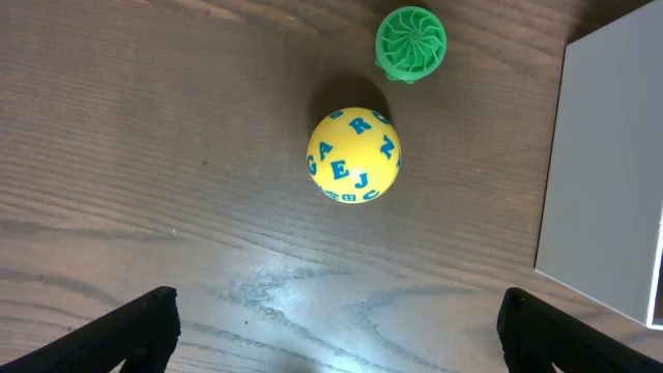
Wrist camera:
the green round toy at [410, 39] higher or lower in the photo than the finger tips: higher
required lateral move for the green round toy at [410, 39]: right
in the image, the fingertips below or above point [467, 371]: above
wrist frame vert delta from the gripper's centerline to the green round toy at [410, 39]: 61mm up
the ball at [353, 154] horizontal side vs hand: right
